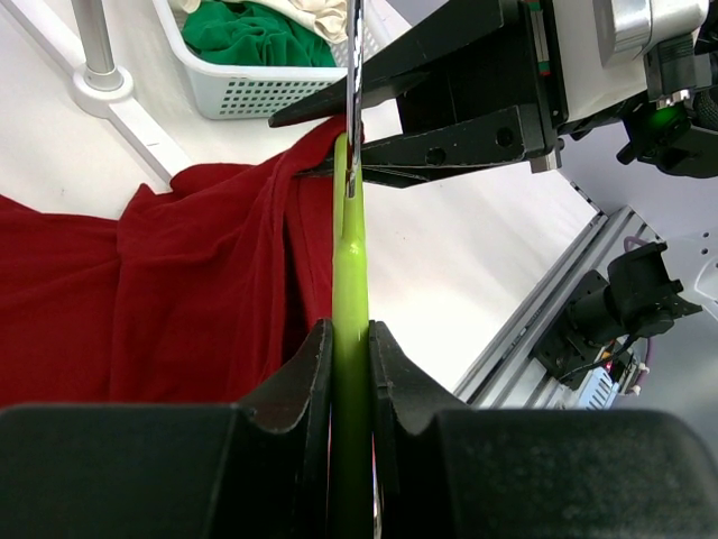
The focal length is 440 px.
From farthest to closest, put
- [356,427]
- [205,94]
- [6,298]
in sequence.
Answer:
[205,94], [6,298], [356,427]

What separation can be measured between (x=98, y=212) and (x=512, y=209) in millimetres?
527

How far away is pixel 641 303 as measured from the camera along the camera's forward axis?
18.01 inches

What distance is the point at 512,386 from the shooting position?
0.496m

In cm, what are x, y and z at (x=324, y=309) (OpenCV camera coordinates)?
(-1.7, 1.7, 20.9)

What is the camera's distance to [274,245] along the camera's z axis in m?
0.217

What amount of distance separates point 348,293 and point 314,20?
470 millimetres

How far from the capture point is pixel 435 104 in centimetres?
21.4

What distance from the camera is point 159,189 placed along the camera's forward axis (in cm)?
44.6

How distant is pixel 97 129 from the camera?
0.450m

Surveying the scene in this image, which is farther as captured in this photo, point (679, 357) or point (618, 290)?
point (679, 357)

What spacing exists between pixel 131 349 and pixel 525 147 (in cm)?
31.9

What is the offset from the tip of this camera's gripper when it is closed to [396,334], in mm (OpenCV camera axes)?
(41, 46, 324)

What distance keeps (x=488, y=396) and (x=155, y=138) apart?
0.449 metres

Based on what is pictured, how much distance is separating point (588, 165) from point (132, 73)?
28.31 inches

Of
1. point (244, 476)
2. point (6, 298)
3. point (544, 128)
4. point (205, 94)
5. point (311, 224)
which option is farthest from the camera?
point (205, 94)

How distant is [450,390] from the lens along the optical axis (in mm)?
467

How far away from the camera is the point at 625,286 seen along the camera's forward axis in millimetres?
477

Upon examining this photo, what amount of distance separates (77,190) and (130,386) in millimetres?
206

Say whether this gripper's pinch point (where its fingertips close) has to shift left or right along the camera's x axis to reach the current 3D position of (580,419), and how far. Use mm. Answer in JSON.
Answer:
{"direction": "right", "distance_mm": 19}

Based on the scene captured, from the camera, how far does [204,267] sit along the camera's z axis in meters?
0.350

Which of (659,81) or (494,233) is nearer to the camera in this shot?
(659,81)

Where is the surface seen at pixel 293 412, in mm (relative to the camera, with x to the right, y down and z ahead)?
(-11, 23, 71)

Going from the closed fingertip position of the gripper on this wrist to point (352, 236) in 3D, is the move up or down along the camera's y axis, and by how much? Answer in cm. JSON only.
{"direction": "up", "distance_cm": 3.2}

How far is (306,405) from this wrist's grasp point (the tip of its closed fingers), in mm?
74

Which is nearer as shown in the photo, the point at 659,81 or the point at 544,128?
the point at 659,81

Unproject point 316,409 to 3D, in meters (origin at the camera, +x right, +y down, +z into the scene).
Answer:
(-0.008, 0.024, 0.078)
